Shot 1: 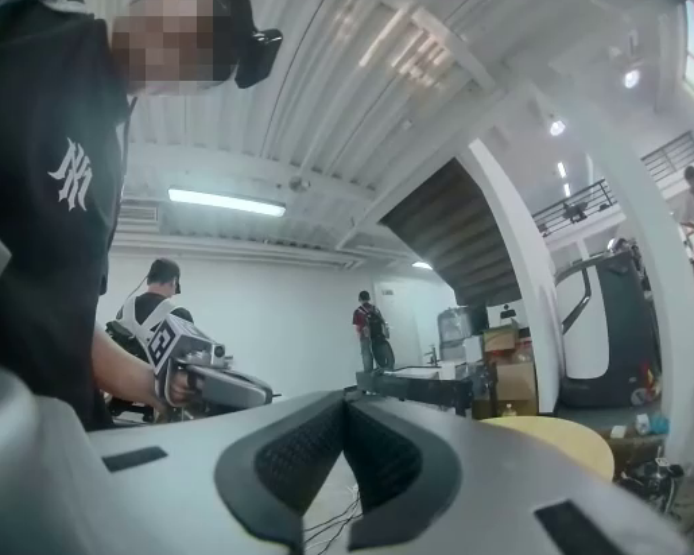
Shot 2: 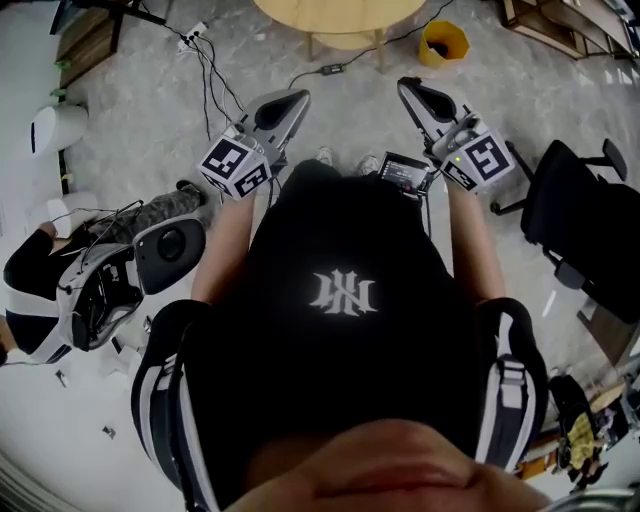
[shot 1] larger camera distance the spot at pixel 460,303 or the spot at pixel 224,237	spot at pixel 460,303
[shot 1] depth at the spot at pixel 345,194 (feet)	7.3
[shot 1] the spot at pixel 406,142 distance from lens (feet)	6.0
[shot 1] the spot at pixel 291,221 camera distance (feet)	9.4
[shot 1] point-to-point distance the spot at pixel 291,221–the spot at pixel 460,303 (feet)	10.5
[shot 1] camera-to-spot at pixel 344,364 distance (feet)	10.7
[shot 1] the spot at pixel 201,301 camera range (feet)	8.3
